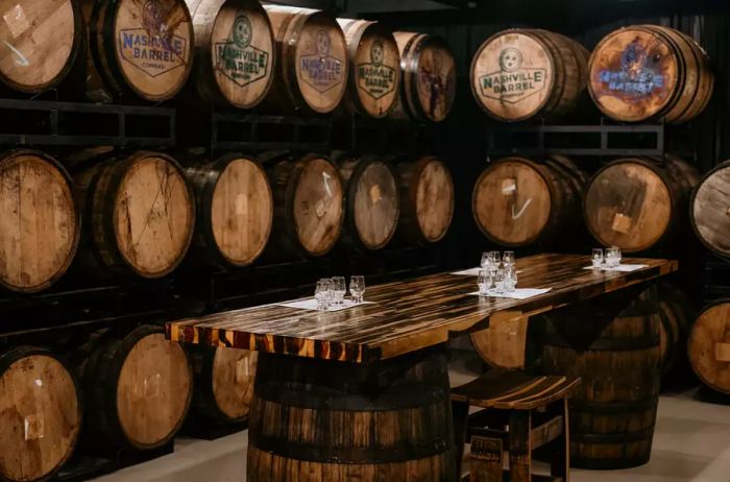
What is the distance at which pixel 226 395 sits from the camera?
264 inches

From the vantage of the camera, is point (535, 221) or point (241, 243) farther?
point (535, 221)

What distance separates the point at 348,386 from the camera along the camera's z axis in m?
3.88

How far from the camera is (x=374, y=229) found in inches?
314

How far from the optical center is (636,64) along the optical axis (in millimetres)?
8031

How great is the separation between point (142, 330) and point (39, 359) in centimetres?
73

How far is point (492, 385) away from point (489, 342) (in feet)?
10.6

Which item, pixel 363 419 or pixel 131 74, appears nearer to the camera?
pixel 363 419

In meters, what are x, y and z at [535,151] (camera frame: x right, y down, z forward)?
(1.34, -0.70, 8.66)

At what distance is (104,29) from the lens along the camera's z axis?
5762mm

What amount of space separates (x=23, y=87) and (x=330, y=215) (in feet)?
8.74

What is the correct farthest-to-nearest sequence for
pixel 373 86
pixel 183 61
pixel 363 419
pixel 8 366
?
pixel 373 86 > pixel 183 61 > pixel 8 366 > pixel 363 419

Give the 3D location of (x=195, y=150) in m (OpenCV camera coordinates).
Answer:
(-1.05, -0.56, 6.78)

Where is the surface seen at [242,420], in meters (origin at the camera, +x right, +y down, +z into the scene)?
(-0.78, 1.14, 6.95)

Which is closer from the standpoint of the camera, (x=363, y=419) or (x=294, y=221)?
(x=363, y=419)

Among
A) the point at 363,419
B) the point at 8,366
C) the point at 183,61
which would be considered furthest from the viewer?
the point at 183,61

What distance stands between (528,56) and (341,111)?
156 centimetres

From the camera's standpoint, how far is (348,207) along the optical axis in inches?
303

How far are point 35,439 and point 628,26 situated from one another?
531cm

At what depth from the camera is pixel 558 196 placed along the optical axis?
841cm

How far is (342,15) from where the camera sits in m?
9.59

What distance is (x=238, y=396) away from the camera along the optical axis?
268 inches

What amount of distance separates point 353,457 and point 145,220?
2607 mm
